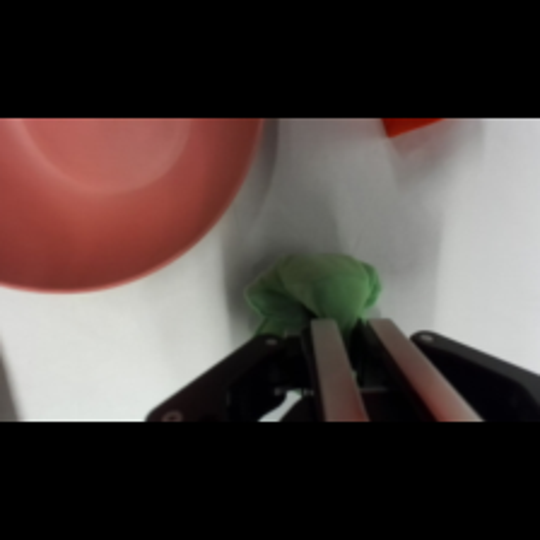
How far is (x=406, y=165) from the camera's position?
0.564 feet

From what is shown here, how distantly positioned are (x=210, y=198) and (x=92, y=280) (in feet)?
0.20

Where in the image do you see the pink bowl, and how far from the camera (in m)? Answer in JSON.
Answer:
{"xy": [109, 194], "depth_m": 0.165}

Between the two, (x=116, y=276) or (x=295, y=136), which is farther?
(x=295, y=136)

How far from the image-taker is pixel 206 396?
3.27 inches

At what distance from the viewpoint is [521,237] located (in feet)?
0.61

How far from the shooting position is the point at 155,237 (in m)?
0.14

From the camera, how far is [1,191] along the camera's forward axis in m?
0.14

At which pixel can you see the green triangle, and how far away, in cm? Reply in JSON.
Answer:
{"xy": [317, 292], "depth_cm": 13.0}

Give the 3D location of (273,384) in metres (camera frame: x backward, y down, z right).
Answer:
(-0.106, 0.040, 0.001)

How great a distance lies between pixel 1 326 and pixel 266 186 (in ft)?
0.63

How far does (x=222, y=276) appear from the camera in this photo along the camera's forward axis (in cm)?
18.6

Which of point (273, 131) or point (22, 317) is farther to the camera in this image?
point (22, 317)

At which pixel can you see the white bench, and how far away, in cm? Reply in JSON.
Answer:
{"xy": [483, 242], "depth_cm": 18.7}

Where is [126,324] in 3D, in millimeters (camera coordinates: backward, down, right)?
(-192, 33, -95)

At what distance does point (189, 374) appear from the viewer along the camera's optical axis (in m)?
0.20

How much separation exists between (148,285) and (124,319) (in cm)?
2.9

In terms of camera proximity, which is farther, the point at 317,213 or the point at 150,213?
the point at 317,213

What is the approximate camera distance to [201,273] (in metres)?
0.18

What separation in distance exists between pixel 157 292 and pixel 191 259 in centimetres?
3.2
